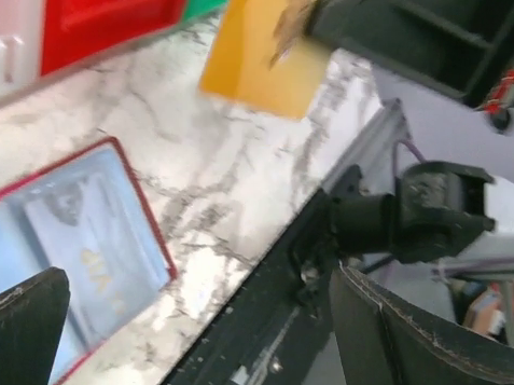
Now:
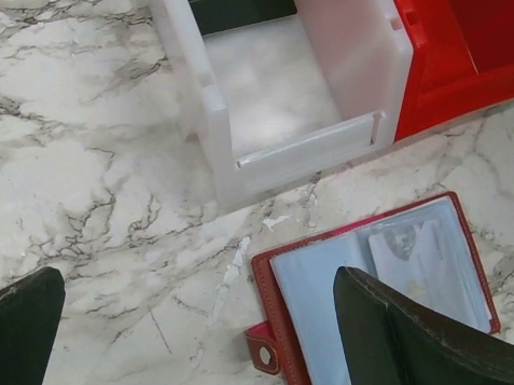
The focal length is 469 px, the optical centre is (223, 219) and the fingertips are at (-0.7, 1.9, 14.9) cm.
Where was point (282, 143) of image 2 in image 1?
out of view
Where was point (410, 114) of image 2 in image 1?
[54, 42]
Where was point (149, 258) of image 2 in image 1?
out of view
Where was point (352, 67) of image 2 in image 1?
out of view
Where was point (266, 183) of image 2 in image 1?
out of view
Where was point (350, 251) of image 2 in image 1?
[3, 228]
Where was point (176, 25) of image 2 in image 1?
out of view
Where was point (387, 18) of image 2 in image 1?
out of view
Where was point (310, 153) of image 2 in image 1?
out of view
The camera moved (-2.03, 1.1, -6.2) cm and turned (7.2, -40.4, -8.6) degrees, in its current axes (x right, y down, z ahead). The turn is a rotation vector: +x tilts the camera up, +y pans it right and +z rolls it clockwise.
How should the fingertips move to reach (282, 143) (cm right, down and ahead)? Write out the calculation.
Same point in image 1: out of view, so can't triangulate
Estimated depth: about 26.5 cm
Right of the camera = (x - centre x) * depth / focal length = (282 - 223) * 26.5 / 469 = 3.3 cm
Down from the camera = (y - centre y) * depth / focal length = (143 - 219) * 26.5 / 469 = -4.3 cm
Offset = (right, down, depth) - fingertips = (3.3, -4.3, 26.5) - (-0.7, 1.9, 14.9) = (4.0, -6.2, 11.6) cm
Between the fingers? no
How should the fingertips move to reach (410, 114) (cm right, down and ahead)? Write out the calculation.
Same point in image 1: (54, 42)
Lens distortion: small, but there's too little parallax to triangulate reliably
Estimated depth: about 28.7 cm
Right of the camera = (x - centre x) * depth / focal length = (410 - 223) * 28.7 / 469 = 11.4 cm
Down from the camera = (y - centre y) * depth / focal length = (114 - 219) * 28.7 / 469 = -6.4 cm
Offset = (right, down, depth) - fingertips = (11.4, -6.4, 28.7) - (-0.7, 1.9, 14.9) = (12.1, -8.3, 13.8) cm
Between the fingers? no
